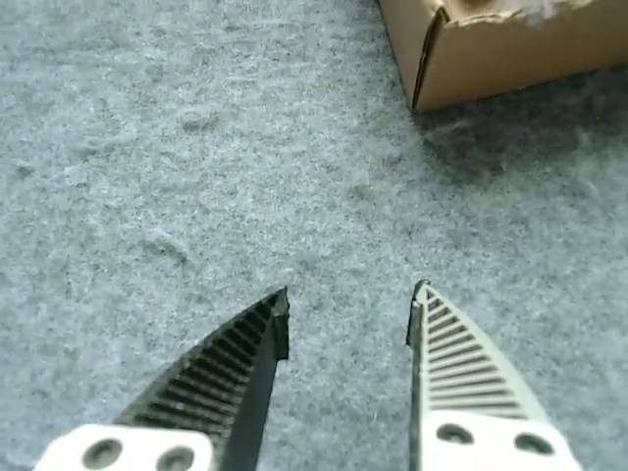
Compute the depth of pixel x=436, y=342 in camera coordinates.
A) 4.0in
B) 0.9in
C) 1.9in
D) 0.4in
A)
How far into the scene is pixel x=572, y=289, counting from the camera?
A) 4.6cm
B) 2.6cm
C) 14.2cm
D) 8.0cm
C)
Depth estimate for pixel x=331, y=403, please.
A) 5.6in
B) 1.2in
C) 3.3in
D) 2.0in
A)
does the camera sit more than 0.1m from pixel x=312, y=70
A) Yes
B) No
A)
